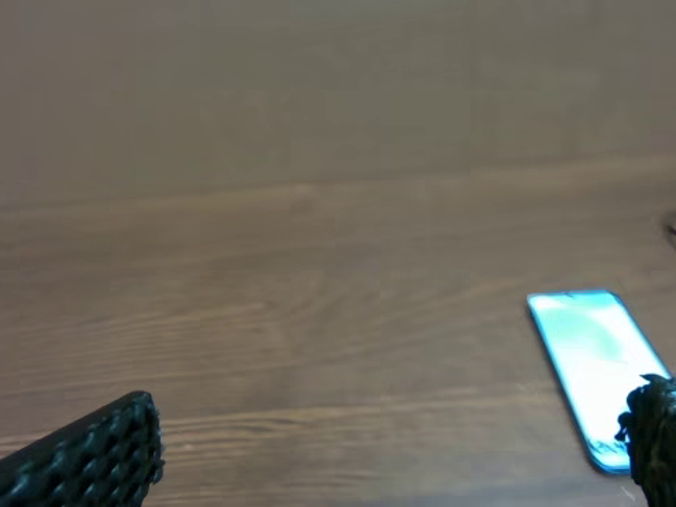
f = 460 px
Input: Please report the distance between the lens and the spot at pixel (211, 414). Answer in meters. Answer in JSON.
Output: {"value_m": 0.333}
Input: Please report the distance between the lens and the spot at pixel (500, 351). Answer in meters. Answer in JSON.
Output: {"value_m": 0.344}
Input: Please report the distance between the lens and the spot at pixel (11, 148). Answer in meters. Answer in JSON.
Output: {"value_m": 0.627}
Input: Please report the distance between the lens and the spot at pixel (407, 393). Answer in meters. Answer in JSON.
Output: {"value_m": 0.324}
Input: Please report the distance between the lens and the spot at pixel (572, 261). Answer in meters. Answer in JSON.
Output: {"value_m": 0.424}
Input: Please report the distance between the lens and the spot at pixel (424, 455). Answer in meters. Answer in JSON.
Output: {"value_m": 0.283}
